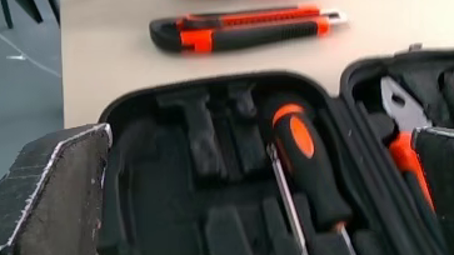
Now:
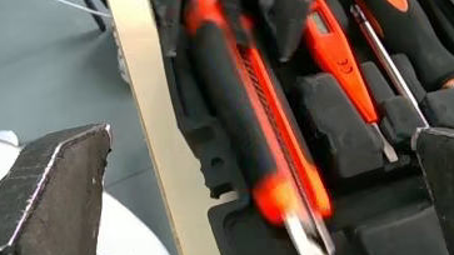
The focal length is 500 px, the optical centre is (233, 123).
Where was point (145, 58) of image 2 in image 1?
hidden
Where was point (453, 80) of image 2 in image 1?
[341, 224]
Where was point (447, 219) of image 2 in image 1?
on the gripper
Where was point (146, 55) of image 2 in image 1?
hidden
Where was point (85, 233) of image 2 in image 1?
on the gripper
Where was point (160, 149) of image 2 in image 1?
out of view
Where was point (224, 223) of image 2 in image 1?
out of view
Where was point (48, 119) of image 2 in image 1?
hidden
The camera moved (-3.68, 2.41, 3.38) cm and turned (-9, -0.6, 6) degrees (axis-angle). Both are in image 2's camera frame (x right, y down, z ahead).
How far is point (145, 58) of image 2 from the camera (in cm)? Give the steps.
In image 1: hidden, so can't triangulate
Estimated depth ≈ 26.3 cm
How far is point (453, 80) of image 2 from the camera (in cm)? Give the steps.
In image 1: (341, 224)
Lens distortion: small
With the camera's turn undone = (341, 224) rotated by (9, 0.6, -6) degrees = (350, 133)
Disparity in x = 350 - 453 = -103 px
Pixels from centre = 350 - 233 = 117 px
Depth = (focal length * move right - pixels from centre * move ahead) / disparity = (500 * (-3.68) - 117 * 3.38) / (-103) = (-1840 - 395.46) / (-103) = -2235.46 / (-103) = 21.7 cm
